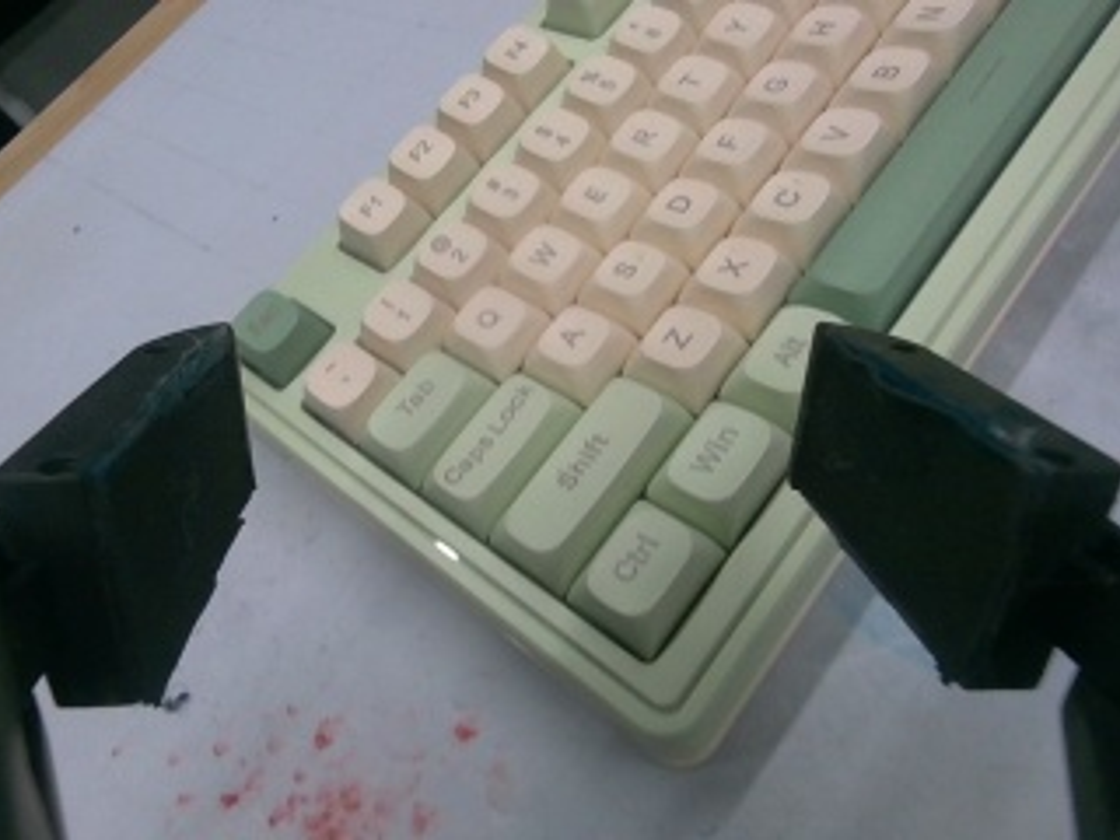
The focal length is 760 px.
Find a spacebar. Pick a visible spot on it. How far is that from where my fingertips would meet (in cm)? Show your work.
Where the fingertips would meet: pixel (517, 388), depth ~ 10.8 cm
Spacebar: pixel (883, 253), depth ~ 13.9 cm
Ahead = object depth - fingertip depth = 13.9 - 10.8 = 3.1 cm
Right of the fingertips ~ 6.9 cm
Down from the fingertips ~ -2.6 cm
Straight-line distance = sqrt(ahead**2 + right**2 + down**2) = sqrt(3.1**2 + 6.9**2 + (-2.6)**2) = 8.0 cm
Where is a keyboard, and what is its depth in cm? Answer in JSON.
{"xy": [701, 176], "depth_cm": 16.3}
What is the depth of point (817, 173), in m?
0.154
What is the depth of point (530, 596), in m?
0.135
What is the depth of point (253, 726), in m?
0.168
